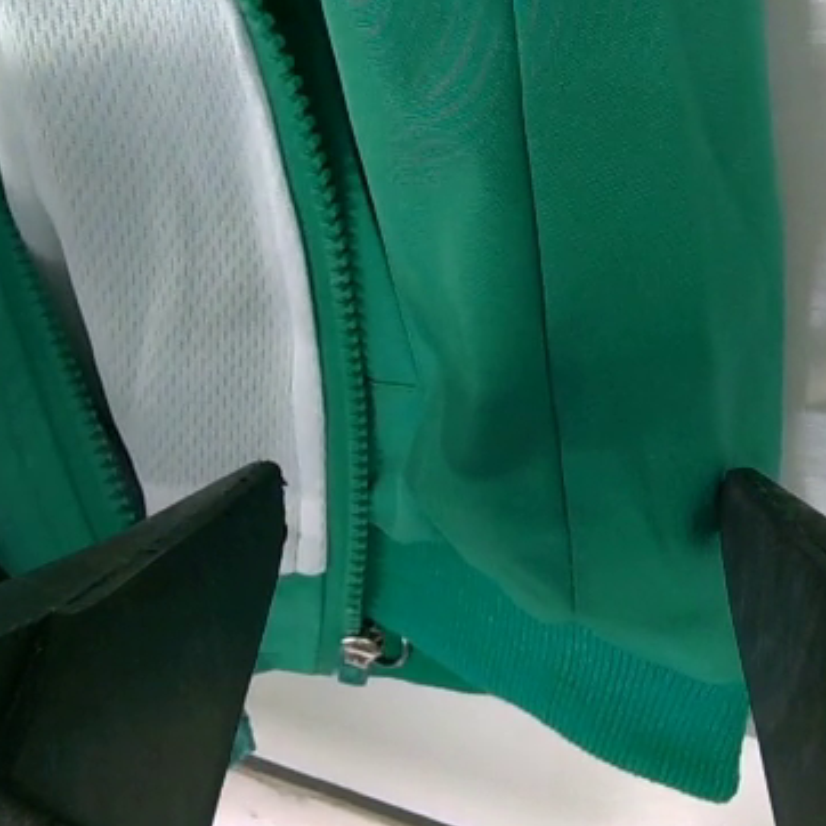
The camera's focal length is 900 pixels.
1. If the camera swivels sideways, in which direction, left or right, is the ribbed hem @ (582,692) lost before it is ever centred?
left
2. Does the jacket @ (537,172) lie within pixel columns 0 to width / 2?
no
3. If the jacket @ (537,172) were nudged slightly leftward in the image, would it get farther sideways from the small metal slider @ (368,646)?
no
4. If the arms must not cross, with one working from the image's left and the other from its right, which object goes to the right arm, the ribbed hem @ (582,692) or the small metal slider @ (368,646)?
the ribbed hem
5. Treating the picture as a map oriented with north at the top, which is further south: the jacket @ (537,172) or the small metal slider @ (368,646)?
the small metal slider
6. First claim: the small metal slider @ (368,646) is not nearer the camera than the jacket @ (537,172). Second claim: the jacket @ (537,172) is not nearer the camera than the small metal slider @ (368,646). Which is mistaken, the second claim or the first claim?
the second claim
